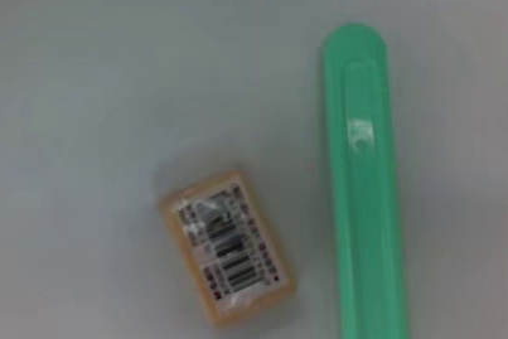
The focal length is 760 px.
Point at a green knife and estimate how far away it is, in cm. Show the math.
Position in the image: (357, 80)
Endpoints: (333, 199), (396, 195)
Apparent span = √((396 - 333)² + (199 - 195)²) = 63 px
Real span ≈ 1.5 cm
Distance from the camera = focal length × real span / apparent span = 760 × 1.5 / 63 = 18.1 cm
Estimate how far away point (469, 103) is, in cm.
18.9
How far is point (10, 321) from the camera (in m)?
0.187
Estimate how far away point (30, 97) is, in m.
0.193
